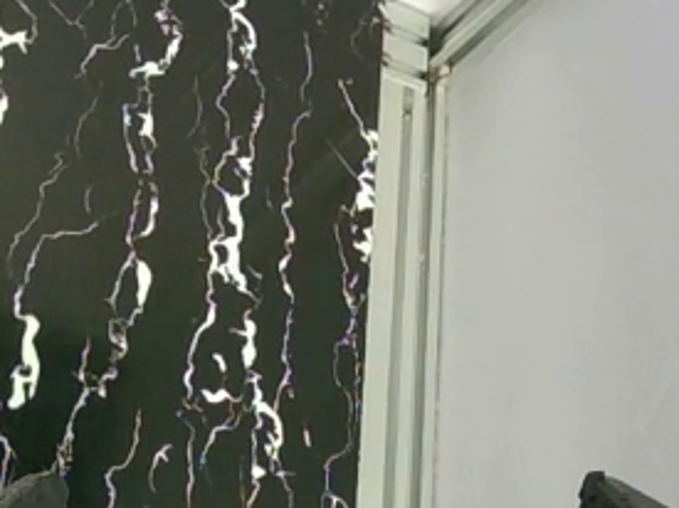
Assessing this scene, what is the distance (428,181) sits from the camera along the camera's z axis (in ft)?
2.381

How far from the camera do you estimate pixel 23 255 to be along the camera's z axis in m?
0.530

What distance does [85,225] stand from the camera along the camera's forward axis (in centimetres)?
55.4

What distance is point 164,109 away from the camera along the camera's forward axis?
60.8 cm

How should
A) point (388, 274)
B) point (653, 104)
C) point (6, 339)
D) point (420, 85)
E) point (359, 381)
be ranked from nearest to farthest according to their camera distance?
1. point (6, 339)
2. point (653, 104)
3. point (359, 381)
4. point (388, 274)
5. point (420, 85)

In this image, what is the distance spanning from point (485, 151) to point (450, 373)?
0.162 meters

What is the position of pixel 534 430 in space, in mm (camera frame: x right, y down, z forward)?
(118, 107, 580)

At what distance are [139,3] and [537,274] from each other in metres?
0.302

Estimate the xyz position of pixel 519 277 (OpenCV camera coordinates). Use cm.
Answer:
(11.7, 1.6, 63.3)

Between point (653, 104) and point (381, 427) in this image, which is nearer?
point (653, 104)

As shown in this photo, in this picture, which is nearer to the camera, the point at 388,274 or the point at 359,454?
the point at 359,454

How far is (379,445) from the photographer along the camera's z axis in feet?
1.986

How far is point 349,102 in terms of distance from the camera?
0.682 m

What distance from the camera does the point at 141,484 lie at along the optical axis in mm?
516

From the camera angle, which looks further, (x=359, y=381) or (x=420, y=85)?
(x=420, y=85)

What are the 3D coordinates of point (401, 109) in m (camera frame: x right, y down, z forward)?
(0.045, -0.104, 0.727)

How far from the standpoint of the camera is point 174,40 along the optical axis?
62.9 cm

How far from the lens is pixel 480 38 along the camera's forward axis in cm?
74.5

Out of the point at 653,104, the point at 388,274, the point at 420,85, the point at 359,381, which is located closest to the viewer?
the point at 653,104

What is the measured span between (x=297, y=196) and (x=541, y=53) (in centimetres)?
19.6

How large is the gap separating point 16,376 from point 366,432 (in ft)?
0.710

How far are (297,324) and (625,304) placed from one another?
0.195 metres

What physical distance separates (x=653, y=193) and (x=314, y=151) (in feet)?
0.723
